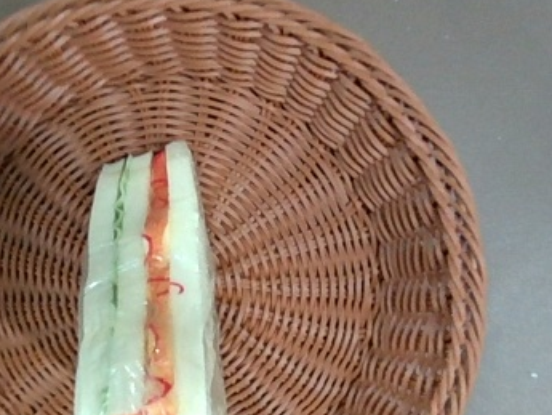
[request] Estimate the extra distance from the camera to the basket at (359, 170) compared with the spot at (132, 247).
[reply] 58 millimeters
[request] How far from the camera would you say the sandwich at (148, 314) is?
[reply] 236 millimeters
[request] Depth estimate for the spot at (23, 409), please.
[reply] 317 millimeters
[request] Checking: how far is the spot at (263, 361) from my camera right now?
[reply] 319 millimeters
